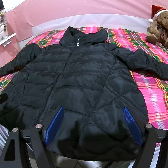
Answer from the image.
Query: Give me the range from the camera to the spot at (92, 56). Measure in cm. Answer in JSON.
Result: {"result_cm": 38.1}
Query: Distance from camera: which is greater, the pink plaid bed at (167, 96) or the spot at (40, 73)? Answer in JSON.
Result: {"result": "spot at (40, 73)"}
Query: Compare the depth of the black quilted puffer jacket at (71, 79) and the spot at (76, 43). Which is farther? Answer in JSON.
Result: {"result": "spot at (76, 43)"}
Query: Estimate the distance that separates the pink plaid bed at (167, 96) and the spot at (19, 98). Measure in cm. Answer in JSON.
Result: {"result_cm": 50.6}
